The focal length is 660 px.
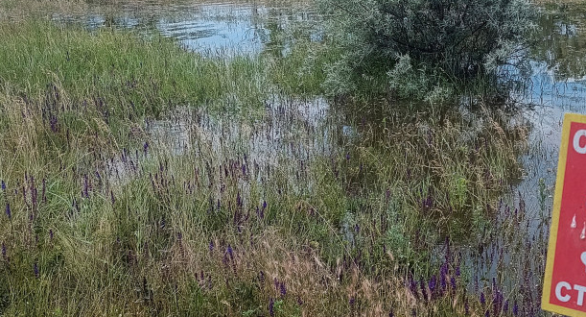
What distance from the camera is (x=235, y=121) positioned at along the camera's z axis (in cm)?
756

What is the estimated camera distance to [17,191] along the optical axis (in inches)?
188

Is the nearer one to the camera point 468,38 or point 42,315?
point 42,315

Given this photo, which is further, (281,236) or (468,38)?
(468,38)

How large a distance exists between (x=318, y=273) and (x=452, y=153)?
3.17 metres

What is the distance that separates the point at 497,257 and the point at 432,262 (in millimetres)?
582

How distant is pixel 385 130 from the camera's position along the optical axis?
7.51 metres

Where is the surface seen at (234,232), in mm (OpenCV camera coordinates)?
(-378, 497, 4457)

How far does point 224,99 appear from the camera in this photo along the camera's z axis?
8.57 meters

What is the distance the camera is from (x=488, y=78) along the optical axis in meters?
9.29

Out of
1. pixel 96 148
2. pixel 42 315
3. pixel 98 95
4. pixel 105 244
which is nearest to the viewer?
pixel 42 315

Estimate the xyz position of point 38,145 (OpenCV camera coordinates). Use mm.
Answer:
(-2309, -110, 6471)

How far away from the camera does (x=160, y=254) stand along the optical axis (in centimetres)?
421

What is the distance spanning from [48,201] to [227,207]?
4.14 ft

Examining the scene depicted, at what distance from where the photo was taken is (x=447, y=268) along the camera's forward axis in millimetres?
3754

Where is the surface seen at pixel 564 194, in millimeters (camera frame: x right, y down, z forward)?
(768, 101, 1776)

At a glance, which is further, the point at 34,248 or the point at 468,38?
the point at 468,38

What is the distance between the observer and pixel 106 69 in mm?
9149

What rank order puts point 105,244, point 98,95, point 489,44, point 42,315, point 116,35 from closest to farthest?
point 42,315, point 105,244, point 98,95, point 489,44, point 116,35

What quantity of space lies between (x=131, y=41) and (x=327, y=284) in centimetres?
862

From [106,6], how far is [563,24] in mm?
12079

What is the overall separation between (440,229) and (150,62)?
5898 mm

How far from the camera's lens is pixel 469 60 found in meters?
9.53
